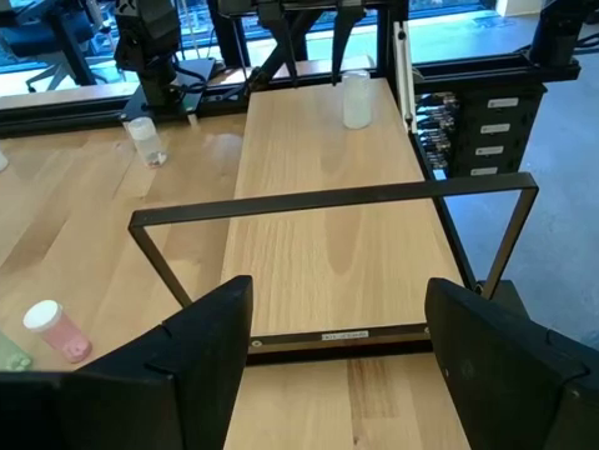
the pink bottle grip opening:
26 millimetres
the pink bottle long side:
64 millimetres
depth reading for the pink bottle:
315 millimetres
